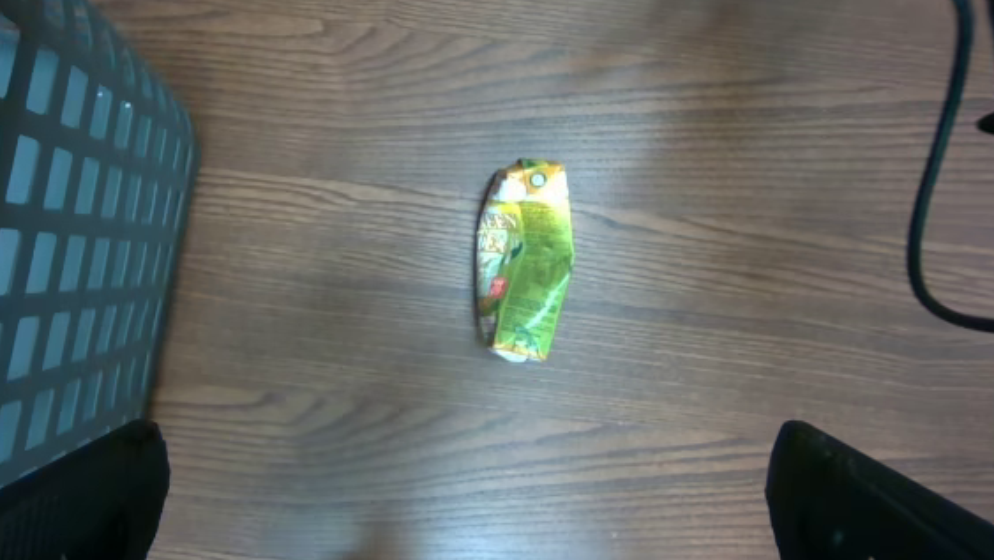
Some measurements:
Depth-wise, along the approach, the grey plastic lattice basket near (45,159) lies in front of the fingers by 153 mm.
Lining the jaws up with the grey plastic lattice basket near (45,159) requires a translation of 168 mm left and 4 mm up.
